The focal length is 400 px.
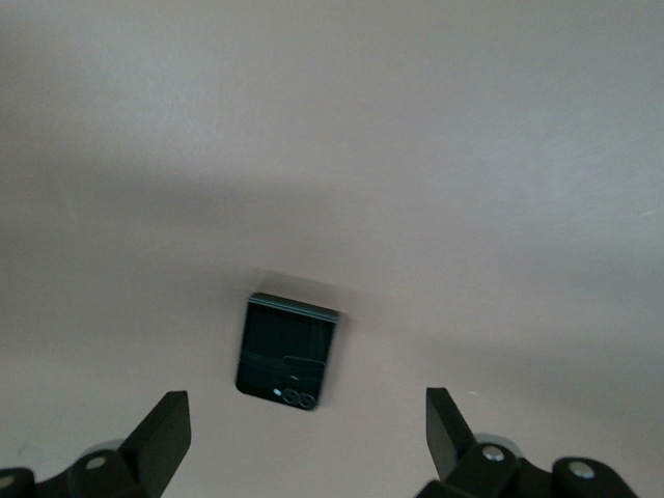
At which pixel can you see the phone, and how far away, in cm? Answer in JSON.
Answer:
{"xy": [284, 352], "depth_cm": 31.1}

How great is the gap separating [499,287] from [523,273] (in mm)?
20

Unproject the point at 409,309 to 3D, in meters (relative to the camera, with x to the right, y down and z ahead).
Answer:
(0.057, 0.045, 0.309)

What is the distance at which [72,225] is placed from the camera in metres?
0.33

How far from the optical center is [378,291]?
1.015 feet

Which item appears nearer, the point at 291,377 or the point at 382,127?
the point at 382,127

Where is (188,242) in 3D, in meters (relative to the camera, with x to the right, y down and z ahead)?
(-0.117, -0.007, 0.322)

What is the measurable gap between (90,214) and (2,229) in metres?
0.09

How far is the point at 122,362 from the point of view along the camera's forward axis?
0.35 m

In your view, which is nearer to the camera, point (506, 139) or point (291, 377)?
point (506, 139)

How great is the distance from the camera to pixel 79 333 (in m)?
0.35

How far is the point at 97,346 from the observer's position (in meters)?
0.35

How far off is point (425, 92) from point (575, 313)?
0.19 metres

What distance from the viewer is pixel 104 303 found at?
0.34 meters

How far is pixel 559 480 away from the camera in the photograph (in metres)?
0.09

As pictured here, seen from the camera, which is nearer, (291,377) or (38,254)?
(291,377)

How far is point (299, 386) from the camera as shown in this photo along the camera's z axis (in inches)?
12.47

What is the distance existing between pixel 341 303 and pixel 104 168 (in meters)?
0.22
